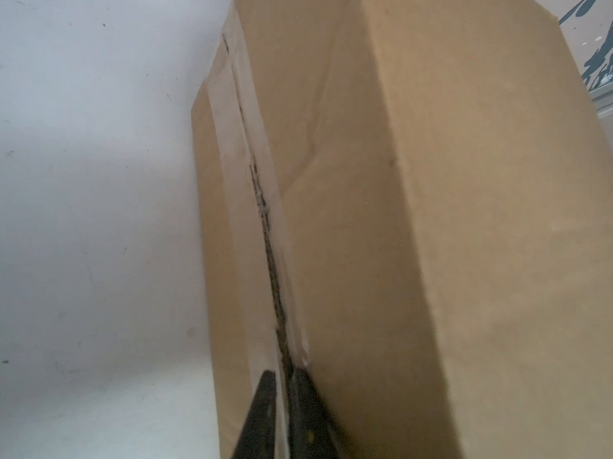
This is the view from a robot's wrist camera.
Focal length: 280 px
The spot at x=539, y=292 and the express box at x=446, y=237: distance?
4.0 centimeters

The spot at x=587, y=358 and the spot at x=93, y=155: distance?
20.5 centimeters

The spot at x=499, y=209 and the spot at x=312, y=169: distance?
5.2 centimeters

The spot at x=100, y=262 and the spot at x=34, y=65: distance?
9.6 centimeters

